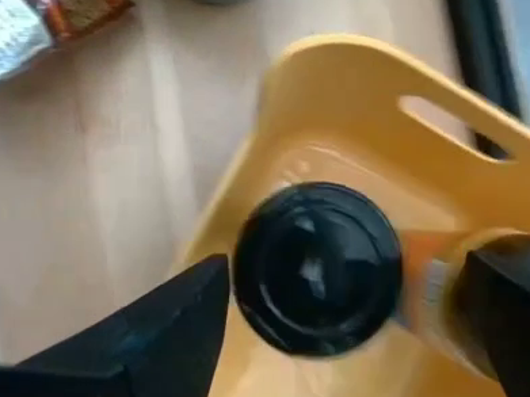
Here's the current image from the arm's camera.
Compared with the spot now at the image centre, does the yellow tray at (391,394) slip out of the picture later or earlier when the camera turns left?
earlier

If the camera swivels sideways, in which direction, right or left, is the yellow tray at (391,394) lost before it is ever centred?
left

